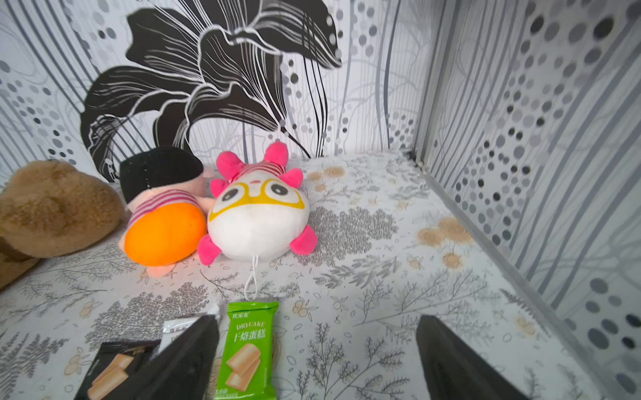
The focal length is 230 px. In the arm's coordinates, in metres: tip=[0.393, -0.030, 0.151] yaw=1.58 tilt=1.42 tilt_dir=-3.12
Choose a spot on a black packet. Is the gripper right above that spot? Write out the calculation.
Black packet: pixel (111, 366)
Where the gripper would land: below the picture
Gap right in the picture: about -0.191 m
Gap up in the picture: about 0.032 m
Picture right, in the arm's axes = (cos(yaw), sin(yaw)) = (cos(1.58), sin(1.58)) = (-0.009, 1.000)
Picture up, in the arm's axes = (-sin(yaw), cos(yaw)) = (-1.000, -0.009)
Move = gap right * picture right + gap up * picture up = -0.191 * (-0.009, 1.000) + 0.032 * (-1.000, -0.009) = (-0.030, -0.191) m
New position = tip + move = (0.393, -0.030) + (-0.030, -0.191) = (0.363, -0.221) m
Length of the move = sqrt((-0.030)^2 + (-0.191)^2) = 0.193 m
Lined up (within 0.02 m)? 0.193 >= 0.02, so no
